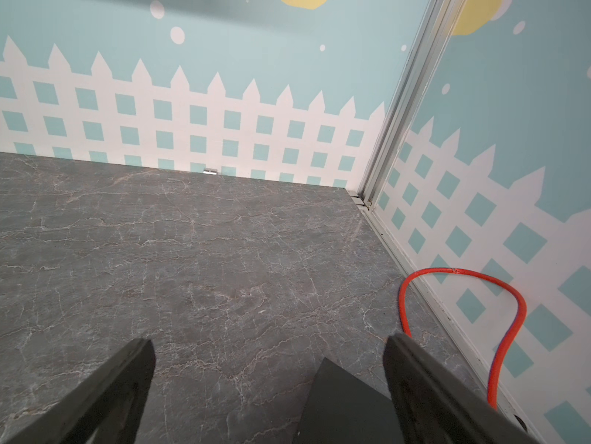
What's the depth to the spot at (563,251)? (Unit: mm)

272 mm.

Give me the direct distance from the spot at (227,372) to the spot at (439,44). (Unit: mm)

approx 513 mm

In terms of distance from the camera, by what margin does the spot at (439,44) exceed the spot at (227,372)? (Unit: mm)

Looks like 211 mm.

